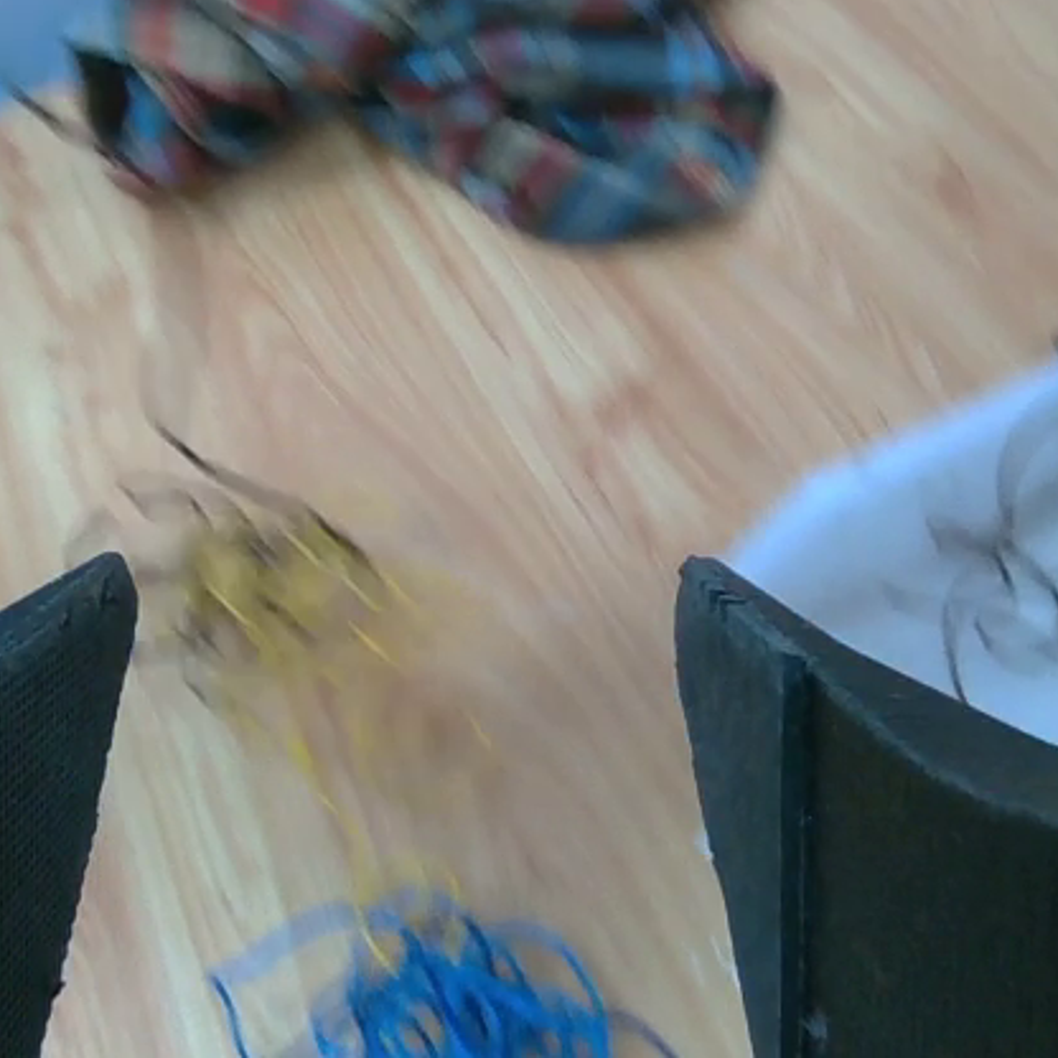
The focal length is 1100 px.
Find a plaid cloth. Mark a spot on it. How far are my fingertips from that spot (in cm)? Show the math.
Where the fingertips would meet: pixel (406, 585), depth ≈ 14.9 cm
Plaid cloth: pixel (298, 13), depth ≈ 45.2 cm
Forward = object depth - fingertip depth = 45.2 - 14.9 = 30.3 cm
Right of the fingertips ≈ -5.7 cm
Down from the fingertips ≈ -19.7 cm
Distance = √(forward² + right² + down²) = √(30.3² + (-5.7)² + (-19.7)²) = 36.6 cm
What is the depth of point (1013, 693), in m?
0.35
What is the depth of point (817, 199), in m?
0.48
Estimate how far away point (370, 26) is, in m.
0.46
